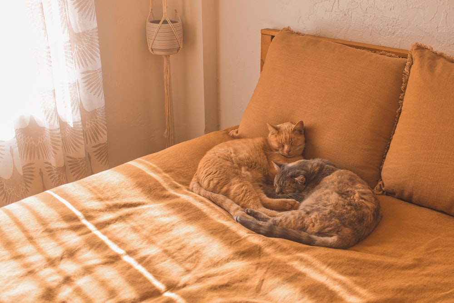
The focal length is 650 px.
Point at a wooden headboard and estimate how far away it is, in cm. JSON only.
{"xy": [357, 45], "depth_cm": 283.1}
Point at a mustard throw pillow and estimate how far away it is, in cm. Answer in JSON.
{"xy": [329, 99], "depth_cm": 260.5}
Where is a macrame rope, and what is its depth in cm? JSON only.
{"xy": [168, 101], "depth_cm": 356.6}
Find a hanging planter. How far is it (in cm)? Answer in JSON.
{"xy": [164, 36], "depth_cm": 331.4}
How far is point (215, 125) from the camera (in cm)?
371.1
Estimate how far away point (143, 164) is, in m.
2.730
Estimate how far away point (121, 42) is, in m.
3.385
